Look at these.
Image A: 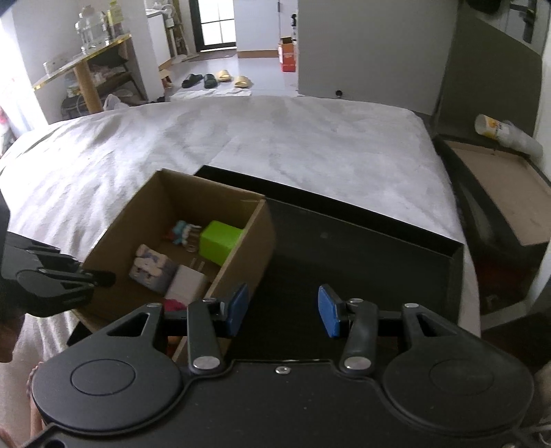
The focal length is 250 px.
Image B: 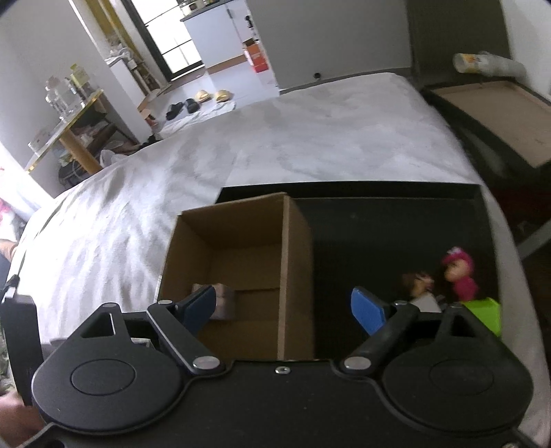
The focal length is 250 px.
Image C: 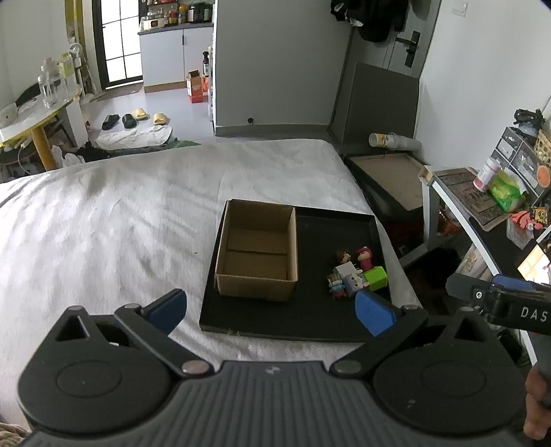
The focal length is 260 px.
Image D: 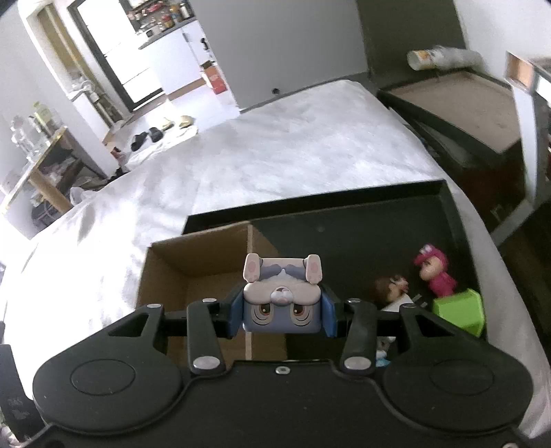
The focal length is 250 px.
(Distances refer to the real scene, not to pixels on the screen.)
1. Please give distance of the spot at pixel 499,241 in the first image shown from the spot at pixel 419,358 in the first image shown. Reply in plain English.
I get 42.2 cm.
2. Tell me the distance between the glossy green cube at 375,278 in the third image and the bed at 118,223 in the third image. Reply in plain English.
Around 66.0 cm.
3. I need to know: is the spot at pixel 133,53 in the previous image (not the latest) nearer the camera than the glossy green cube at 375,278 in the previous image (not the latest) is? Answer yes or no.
no
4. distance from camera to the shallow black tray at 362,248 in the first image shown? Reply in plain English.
That's 31.0 cm.
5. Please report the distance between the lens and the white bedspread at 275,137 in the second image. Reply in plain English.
It's 51.2 cm away.
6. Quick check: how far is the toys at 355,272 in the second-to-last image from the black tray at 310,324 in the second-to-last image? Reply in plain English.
The distance is about 14.7 cm.
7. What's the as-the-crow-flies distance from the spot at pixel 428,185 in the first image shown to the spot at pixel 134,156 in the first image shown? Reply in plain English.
58.2 cm or so.
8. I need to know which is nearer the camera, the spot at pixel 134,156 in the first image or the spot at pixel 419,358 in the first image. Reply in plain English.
Going with the spot at pixel 419,358 in the first image.
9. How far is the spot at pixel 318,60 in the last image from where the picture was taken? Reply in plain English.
It's about 129.9 cm away.
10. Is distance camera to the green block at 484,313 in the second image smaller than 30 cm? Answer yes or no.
yes
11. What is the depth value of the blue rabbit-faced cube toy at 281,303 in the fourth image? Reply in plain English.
Roughly 11.2 cm from the viewpoint.
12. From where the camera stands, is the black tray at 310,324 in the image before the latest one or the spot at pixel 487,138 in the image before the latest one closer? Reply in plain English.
Should be the black tray at 310,324 in the image before the latest one.
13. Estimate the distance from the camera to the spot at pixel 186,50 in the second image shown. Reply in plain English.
231.7 cm from the camera.
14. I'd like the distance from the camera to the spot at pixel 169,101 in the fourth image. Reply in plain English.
That's 224.4 cm.
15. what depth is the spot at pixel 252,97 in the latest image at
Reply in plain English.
I'd say 142.9 cm.
